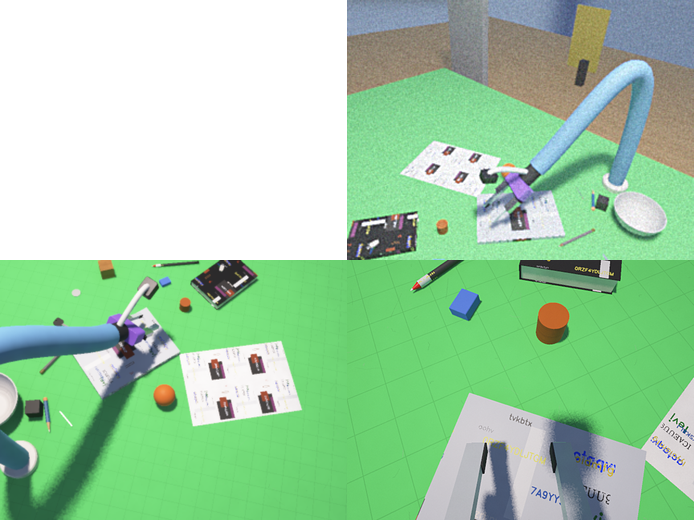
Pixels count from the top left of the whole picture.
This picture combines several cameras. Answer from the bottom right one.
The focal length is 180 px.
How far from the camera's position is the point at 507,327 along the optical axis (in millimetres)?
210

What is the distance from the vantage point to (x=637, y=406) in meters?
0.185

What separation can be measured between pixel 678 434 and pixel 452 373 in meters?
0.237

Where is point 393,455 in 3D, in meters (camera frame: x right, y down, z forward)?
(-0.120, 0.063, 0.172)

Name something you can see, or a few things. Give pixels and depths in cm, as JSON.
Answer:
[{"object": "cylinder", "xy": [551, 323], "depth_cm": 17.7}, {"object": "block", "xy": [465, 304], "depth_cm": 20.4}]

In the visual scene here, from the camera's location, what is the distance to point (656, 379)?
0.633 feet

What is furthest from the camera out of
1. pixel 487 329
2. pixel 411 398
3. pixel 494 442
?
pixel 487 329

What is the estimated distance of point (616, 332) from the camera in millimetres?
208

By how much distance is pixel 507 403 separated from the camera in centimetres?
18.6

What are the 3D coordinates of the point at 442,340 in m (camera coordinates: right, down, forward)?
(-0.089, -0.056, 0.206)

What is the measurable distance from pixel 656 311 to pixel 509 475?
0.248 m

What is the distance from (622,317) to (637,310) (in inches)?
0.87

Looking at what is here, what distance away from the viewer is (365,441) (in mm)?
175

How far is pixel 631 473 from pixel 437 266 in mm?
319

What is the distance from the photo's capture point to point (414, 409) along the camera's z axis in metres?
0.184

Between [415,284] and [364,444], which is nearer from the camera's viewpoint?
[364,444]

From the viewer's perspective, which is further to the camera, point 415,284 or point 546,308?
point 415,284

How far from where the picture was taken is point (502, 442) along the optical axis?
16.2cm
